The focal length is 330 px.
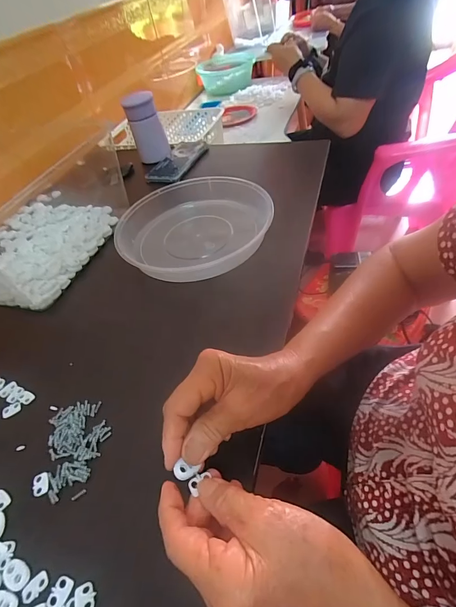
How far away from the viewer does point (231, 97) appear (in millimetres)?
1319

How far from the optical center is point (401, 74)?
1007mm

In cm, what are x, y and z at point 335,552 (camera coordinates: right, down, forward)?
(6.0, 14.0, 18.4)

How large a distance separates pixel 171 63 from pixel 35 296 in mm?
1492

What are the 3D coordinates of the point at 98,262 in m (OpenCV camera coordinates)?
(-0.203, -0.065, 0.514)

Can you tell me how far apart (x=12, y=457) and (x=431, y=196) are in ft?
4.116

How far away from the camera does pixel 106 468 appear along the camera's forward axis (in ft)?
0.985

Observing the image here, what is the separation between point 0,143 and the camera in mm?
652

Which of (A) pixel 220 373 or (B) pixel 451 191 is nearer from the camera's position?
(A) pixel 220 373

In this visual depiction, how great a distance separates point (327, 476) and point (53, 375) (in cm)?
47.1

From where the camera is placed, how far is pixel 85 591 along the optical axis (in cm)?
23.6

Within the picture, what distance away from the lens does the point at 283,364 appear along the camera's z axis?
0.254 metres

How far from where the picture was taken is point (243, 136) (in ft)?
3.372

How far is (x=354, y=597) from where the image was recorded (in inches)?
6.95

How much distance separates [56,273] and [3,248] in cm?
19.1

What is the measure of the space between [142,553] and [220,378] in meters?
0.162

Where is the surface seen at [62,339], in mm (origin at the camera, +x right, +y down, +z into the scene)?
(-209, 46, 413)

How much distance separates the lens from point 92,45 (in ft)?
3.154

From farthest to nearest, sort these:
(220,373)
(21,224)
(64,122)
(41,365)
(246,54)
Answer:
(246,54) > (64,122) > (21,224) > (41,365) > (220,373)

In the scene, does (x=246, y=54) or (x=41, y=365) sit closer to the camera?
(x=41, y=365)

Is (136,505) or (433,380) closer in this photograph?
(433,380)

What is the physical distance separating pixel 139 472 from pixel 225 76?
4.863 feet

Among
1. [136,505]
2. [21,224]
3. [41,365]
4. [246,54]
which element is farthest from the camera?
[246,54]
